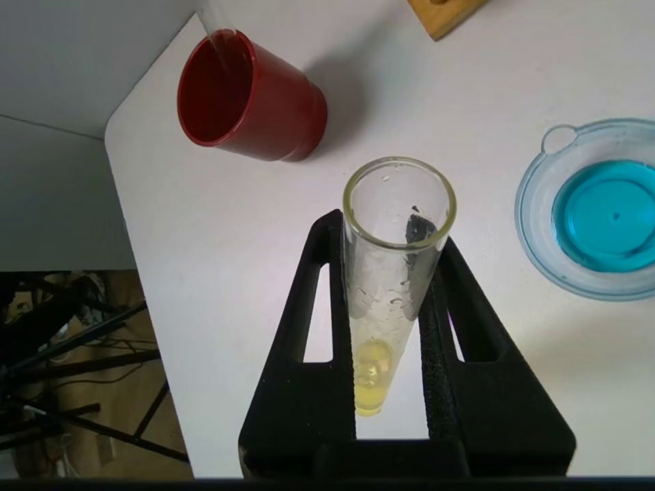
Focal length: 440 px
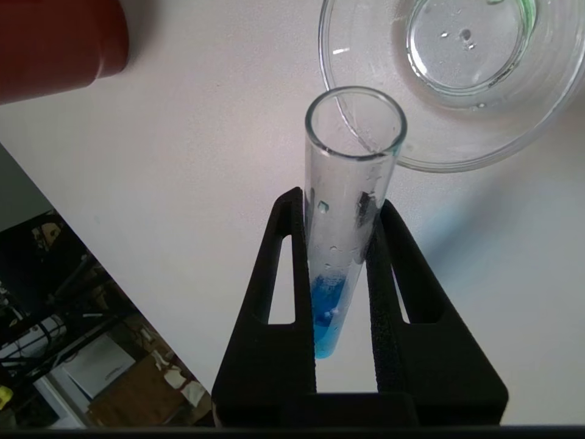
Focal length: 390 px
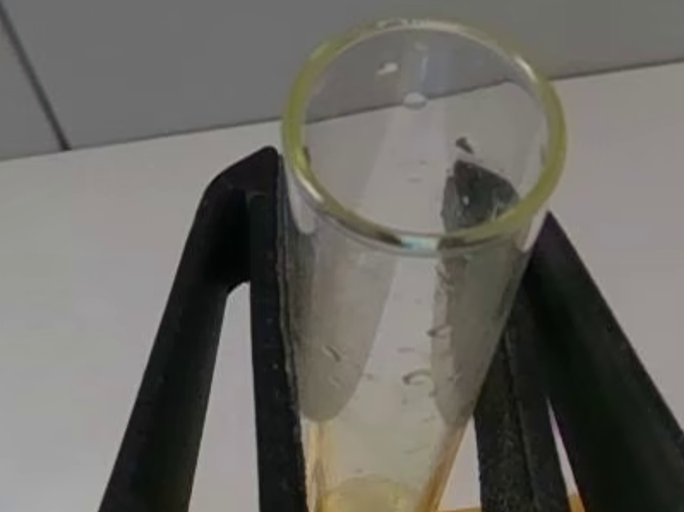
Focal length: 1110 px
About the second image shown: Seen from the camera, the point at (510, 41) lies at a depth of 15 cm.
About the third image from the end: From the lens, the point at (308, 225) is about 37 cm away.
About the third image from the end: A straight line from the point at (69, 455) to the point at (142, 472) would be 62 cm long.
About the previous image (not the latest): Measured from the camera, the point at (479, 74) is 16 cm away.
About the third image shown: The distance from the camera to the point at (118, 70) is 37 cm.
